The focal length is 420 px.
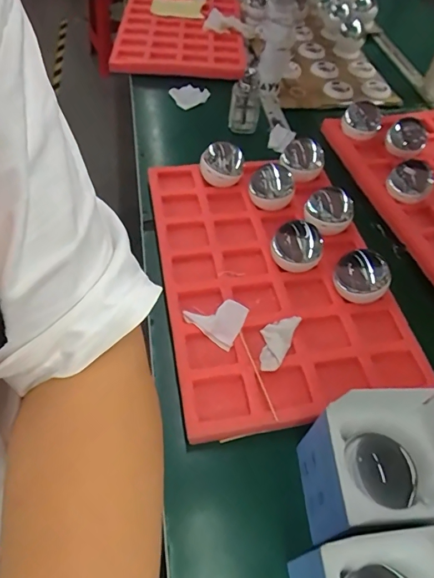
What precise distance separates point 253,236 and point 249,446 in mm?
326

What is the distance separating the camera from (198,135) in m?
1.031

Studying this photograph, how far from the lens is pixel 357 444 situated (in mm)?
418

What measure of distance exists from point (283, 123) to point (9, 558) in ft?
3.026

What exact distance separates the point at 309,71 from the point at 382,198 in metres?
0.538

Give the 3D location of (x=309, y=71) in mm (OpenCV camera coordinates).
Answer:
(243, -573, 1117)

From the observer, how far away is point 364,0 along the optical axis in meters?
1.255

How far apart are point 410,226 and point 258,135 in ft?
1.272

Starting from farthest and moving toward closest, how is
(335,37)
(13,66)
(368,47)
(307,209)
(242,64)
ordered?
1. (368,47)
2. (335,37)
3. (242,64)
4. (307,209)
5. (13,66)

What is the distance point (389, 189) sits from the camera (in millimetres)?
757

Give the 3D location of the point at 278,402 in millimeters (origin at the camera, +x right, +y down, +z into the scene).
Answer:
(75, 139, 518)

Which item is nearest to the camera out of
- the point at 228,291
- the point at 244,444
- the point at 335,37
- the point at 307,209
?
the point at 244,444

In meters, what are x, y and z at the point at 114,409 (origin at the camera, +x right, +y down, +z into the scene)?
(-0.052, 0.060, 0.213)

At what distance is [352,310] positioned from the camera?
0.616m

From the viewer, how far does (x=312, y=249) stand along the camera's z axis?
0.589 m

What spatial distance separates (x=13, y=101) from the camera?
16.8 cm

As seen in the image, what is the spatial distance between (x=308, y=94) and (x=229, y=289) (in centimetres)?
68.0

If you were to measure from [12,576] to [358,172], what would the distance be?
2.649 ft

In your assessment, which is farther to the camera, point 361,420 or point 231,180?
point 231,180

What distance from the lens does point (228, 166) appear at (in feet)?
2.319

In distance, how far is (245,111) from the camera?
888 millimetres

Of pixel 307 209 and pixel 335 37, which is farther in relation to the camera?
pixel 335 37

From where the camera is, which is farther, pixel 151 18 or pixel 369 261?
pixel 151 18
